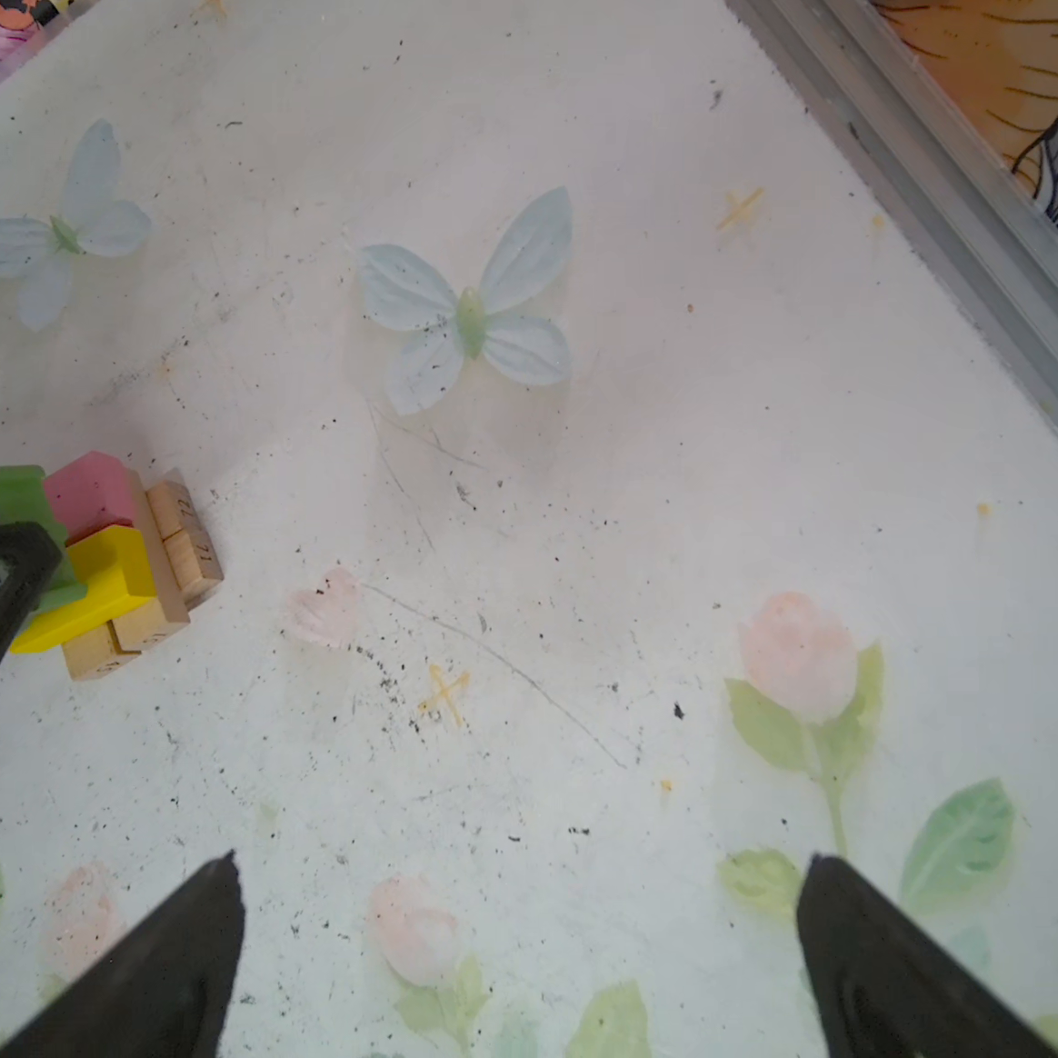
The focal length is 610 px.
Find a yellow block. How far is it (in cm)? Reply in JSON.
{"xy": [111, 563], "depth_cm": 24.9}
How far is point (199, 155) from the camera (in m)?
0.321
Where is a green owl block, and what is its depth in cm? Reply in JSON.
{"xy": [3, 495], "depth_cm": 21.2}
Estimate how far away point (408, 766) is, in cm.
25.9
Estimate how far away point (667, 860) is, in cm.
23.5
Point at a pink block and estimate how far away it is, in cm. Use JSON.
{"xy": [94, 487], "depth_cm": 25.4}
